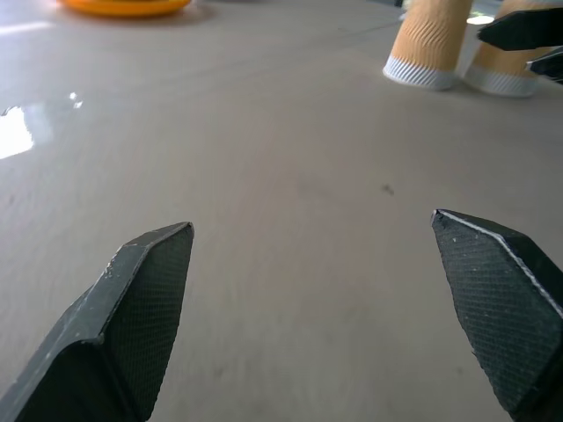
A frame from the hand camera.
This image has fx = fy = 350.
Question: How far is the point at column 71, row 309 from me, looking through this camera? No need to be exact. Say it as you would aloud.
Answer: Six centimetres.

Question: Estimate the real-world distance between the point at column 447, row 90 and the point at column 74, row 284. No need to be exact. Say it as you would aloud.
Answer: Thirty-nine centimetres.

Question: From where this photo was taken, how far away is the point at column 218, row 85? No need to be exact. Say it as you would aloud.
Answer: Thirty-one centimetres.

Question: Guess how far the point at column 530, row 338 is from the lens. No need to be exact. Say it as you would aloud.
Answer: Six centimetres.

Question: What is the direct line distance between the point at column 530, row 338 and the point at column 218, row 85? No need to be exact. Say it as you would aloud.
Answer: Thirty centimetres.

